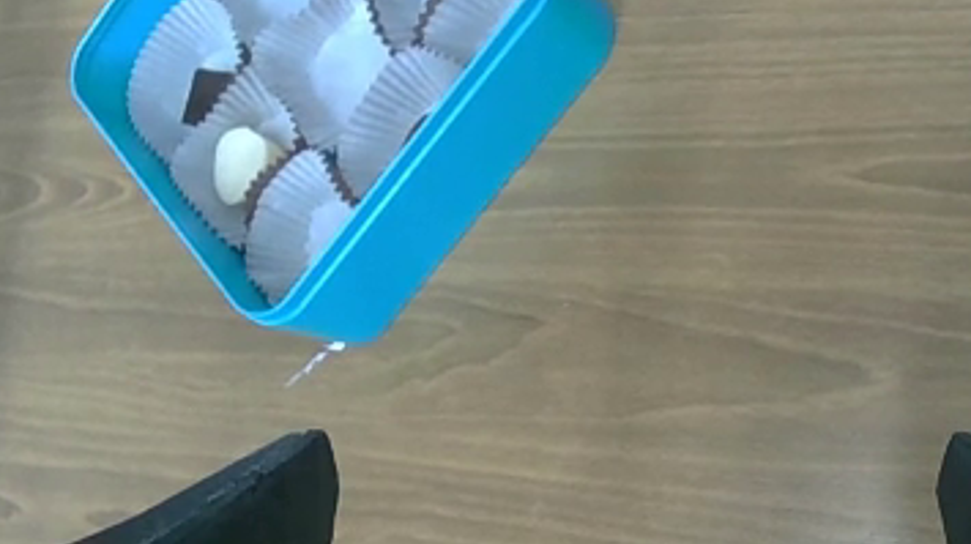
1. How far should the end effector advance along its axis to be level with the teal box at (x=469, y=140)? Report lengths in m. Leave out the unit.
0.240
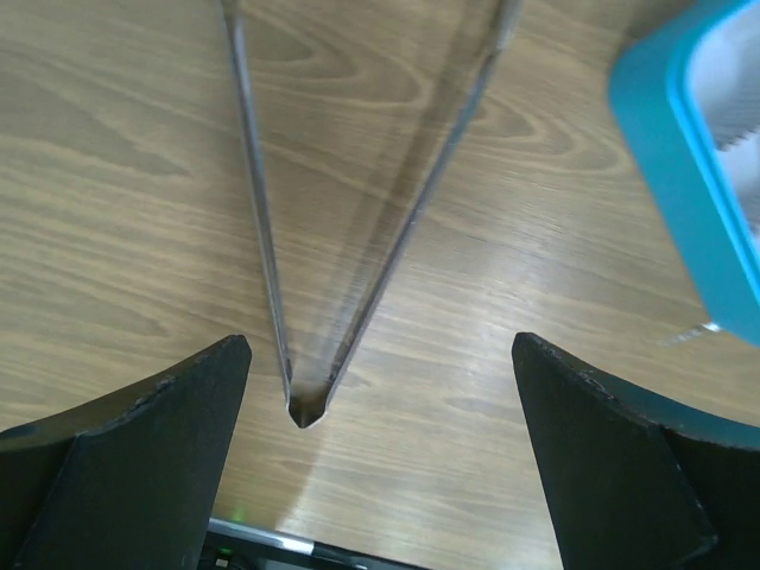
2. How far should the end effector advance along its axis to be level with the box at (x=690, y=202)? Report lengths in m. Leave out the unit.
0.094
